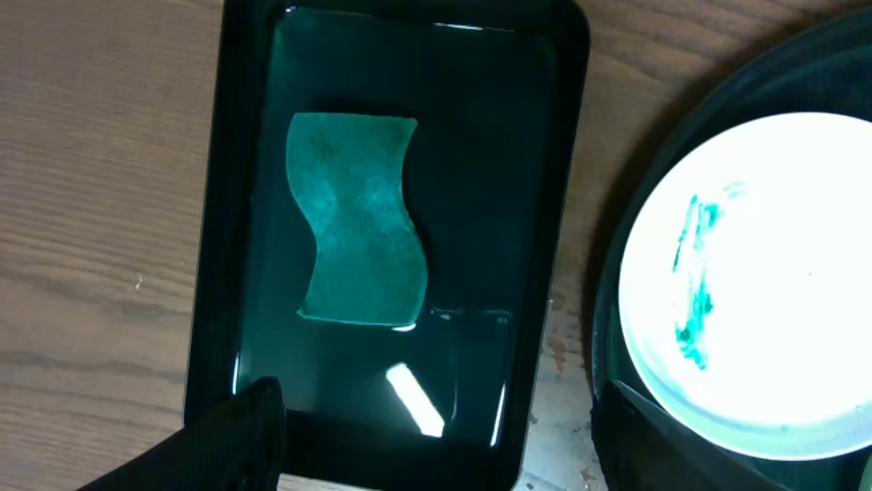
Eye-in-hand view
Prompt: Relative to the white plate at <763, 300>, is the rectangular tray at <492, 205> on the left or the right in the image?
Response: left

Prompt: is the white plate at <763, 300> down or up from the rectangular tray at <492, 205> in the photo? one word answer
Response: down

Prompt: With a forward move of 30 centimeters, do the fingertips end up beyond where they'd be level with the rectangular tray at <492, 205>? Return a boolean.
Response: true

